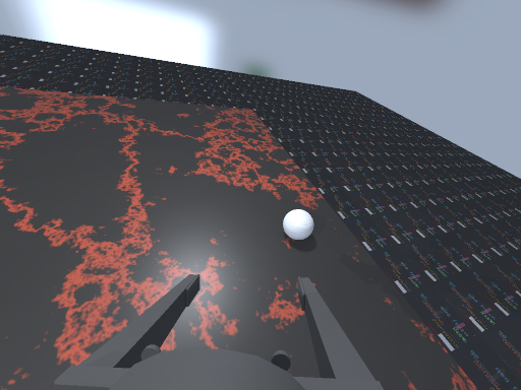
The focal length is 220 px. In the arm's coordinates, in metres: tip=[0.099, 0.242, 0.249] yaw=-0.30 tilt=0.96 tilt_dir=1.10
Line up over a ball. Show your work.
Ball: at (298, 224)
Going straight down, the gripper lands at: (216, 369)
Error right in the picture ≈ 0.117 m
Error up in the picture ≈ 0.234 m
Picture right, in the arm's axes = (cos(yaw), sin(yaw)) = (cos(-0.30), sin(-0.30)) = (0.955, -0.296)
Picture up, in the arm's axes = (-sin(yaw), cos(yaw)) = (0.296, 0.955)
Move = error right · picture right + error up · picture up = 0.117 · (0.955, -0.296) + 0.234 · (0.296, 0.955) = (0.181, 0.189) m
Goal = tip + move = (0.099, 0.242) + (0.181, 0.189) = (0.280, 0.431) m
Length of the move = √(0.181² + 0.189²) = 0.262 m
Lined up before the move (within 0.02 m)? 0.262 ≥ 0.02, so no
